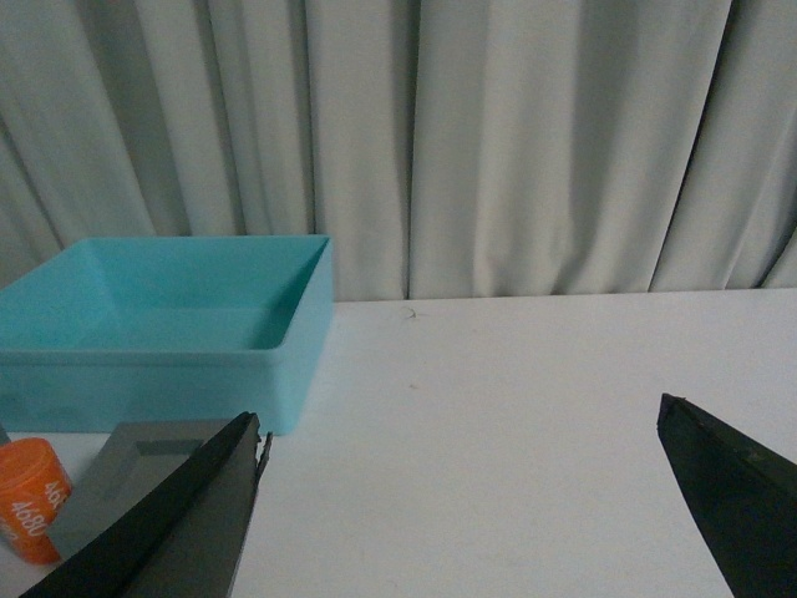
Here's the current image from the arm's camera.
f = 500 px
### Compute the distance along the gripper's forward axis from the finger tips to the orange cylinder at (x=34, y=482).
About 144 mm along the axis.

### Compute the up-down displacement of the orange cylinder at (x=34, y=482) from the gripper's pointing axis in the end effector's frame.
Move 193 mm down.

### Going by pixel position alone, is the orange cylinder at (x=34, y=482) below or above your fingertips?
In the photo, the orange cylinder at (x=34, y=482) is below the fingertips.

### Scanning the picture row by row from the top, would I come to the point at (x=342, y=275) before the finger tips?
Yes.

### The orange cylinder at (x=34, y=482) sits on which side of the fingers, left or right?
Left for the orange cylinder at (x=34, y=482).

